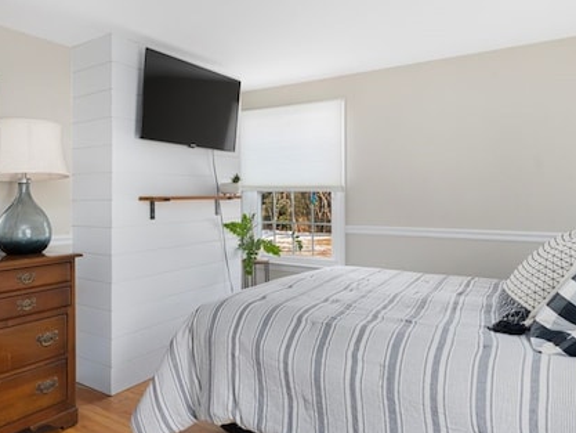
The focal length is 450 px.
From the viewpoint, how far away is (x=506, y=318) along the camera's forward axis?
6.36ft

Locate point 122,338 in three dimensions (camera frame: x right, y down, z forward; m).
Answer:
(-1.08, 0.79, 2.85)

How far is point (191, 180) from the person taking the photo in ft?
11.4

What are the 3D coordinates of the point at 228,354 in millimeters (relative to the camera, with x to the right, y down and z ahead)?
(-262, 589, 1945)

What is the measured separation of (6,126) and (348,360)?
194 cm

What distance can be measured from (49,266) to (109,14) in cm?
147

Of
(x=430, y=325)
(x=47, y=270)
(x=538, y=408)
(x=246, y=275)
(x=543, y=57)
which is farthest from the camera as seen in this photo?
(x=246, y=275)

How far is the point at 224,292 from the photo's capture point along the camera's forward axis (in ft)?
12.5

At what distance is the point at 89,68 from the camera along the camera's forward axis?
2.85 m

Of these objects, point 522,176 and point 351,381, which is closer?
point 351,381

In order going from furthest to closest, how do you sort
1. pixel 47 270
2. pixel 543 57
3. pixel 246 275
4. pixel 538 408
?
pixel 246 275 > pixel 543 57 > pixel 47 270 > pixel 538 408

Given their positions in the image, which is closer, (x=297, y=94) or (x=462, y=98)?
(x=462, y=98)

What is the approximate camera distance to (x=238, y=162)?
4.05 metres

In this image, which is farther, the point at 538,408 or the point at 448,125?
the point at 448,125

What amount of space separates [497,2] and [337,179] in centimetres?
184

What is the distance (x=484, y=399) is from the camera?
151 cm

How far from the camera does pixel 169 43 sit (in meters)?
3.01

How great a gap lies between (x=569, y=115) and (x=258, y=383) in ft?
9.26

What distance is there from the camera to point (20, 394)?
2.09 meters

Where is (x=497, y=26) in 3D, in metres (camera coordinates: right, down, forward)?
(1.32, -1.22, 2.99)

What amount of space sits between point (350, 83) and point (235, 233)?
165 cm

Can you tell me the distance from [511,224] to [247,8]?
2414 millimetres

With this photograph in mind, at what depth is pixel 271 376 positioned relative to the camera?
1849 mm
